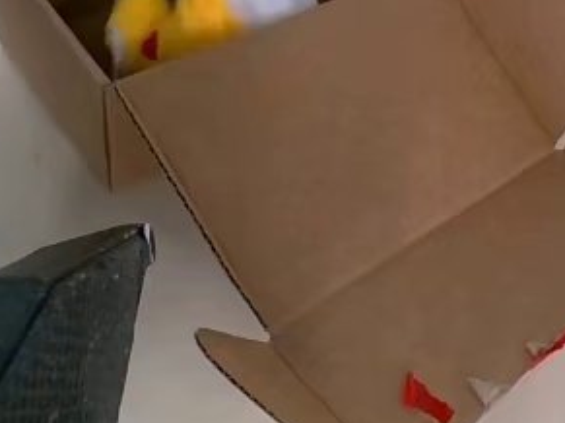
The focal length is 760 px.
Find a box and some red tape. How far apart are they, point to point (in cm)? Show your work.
Box: at (362, 154), depth: about 27.2 cm
Red tape: at (418, 396), depth: about 23.3 cm
Offset in the image plane: about 7.8 cm
Depth offset = 27.2 - 23.3 = 3.9 cm
Distance = sqrt(offset in the image plane^2 + depth offset^2) = sqrt(7.8^2 + 3.9^2) = 8.7 cm
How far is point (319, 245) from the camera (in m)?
0.256
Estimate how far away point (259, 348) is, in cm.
23.2
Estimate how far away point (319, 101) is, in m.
0.267
